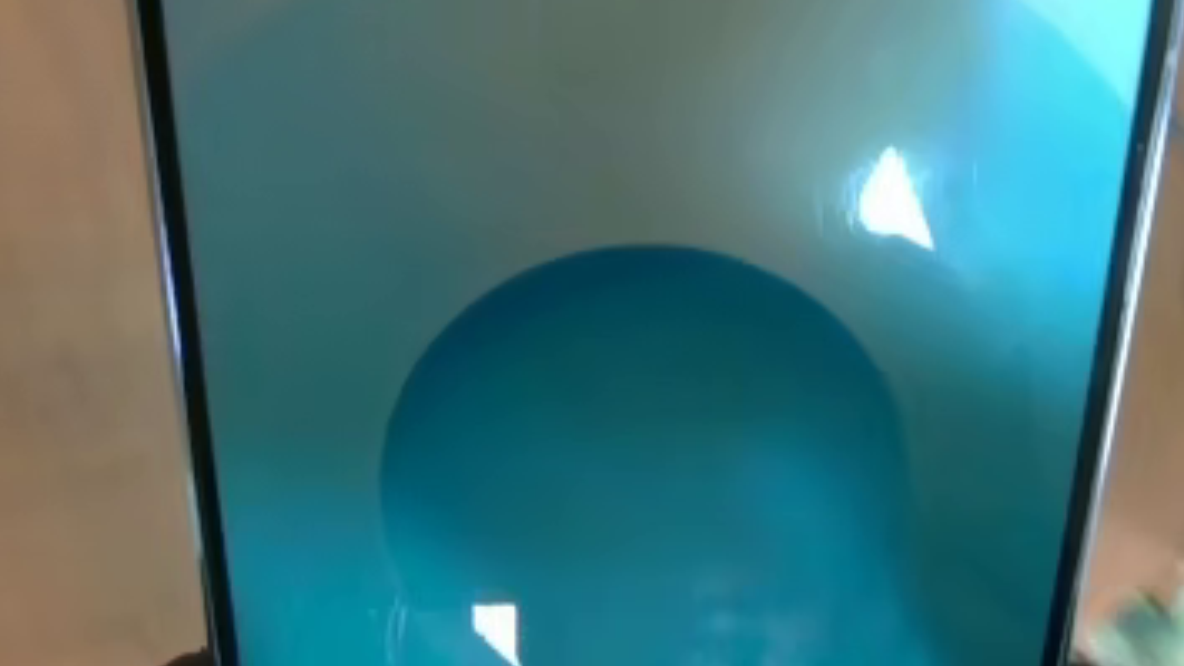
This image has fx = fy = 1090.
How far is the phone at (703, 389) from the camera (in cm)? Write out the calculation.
Actual size: about 6.7 cm
Edge pixels: (182, 389), (1115, 389)
Apparent size = 1115 - 182 = 933 px
Distance = focal length * actual size / apparent size = 1090 * 6.7 / 933 = 7.8 cm
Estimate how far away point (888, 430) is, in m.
0.079
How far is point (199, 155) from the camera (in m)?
0.071
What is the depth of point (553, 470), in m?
0.080
